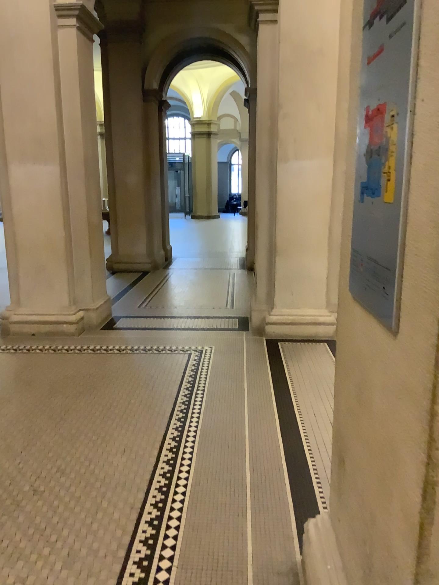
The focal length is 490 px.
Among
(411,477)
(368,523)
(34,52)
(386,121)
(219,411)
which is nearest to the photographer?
(411,477)

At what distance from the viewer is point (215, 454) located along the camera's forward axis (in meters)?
2.76

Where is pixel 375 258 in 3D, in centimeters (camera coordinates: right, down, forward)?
(39, -7, 120)

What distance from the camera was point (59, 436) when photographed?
2941 millimetres

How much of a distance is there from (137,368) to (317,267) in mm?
2099

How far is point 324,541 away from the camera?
1.72 metres

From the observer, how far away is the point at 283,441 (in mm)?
2898

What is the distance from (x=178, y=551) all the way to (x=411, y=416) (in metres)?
1.47

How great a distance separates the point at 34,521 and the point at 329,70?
4.31 m

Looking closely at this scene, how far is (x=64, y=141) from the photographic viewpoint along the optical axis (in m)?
4.82

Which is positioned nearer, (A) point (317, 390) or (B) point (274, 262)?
(A) point (317, 390)

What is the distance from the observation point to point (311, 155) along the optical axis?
4.68 metres

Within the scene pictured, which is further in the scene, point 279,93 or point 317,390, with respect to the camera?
point 279,93

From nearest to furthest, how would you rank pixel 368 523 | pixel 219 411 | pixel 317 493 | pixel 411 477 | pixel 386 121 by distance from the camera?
pixel 411 477 < pixel 386 121 < pixel 368 523 < pixel 317 493 < pixel 219 411

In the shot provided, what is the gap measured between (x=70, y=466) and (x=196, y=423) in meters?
0.83

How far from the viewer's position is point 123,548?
6.68ft

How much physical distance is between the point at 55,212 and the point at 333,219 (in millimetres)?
2803

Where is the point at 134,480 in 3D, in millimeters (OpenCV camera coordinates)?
(-431, 999, 2506)

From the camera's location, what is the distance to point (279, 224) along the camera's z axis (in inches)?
188

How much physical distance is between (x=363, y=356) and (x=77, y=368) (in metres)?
3.20

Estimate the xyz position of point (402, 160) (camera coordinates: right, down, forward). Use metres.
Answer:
(0.37, -0.26, 0.99)

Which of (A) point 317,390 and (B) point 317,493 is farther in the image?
(A) point 317,390

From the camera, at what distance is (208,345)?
4617 mm
